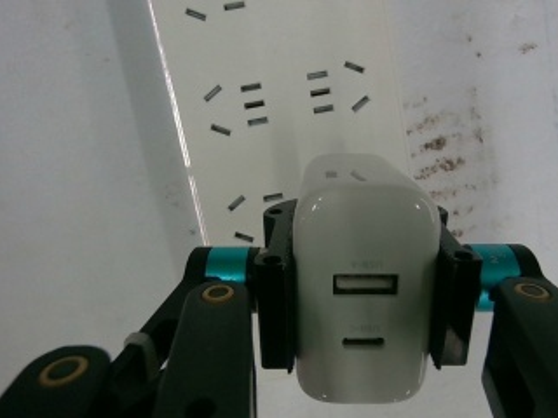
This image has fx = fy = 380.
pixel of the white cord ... not in frame
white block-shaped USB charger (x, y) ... x=365, y=288
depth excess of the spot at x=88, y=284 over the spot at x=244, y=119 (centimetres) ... 4
